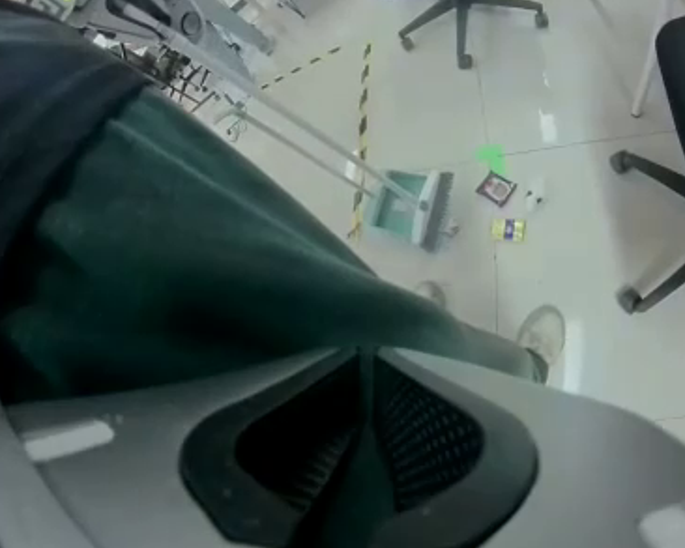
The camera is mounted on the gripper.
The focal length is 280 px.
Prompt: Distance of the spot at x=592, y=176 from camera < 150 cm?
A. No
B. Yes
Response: B.

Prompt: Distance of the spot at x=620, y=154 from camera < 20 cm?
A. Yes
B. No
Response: B.

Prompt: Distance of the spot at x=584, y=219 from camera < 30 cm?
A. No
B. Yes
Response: A.

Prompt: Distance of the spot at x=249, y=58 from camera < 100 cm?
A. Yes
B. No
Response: B.

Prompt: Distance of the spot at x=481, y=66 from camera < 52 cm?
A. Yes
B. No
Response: B.

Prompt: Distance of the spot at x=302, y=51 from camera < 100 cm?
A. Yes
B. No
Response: B.

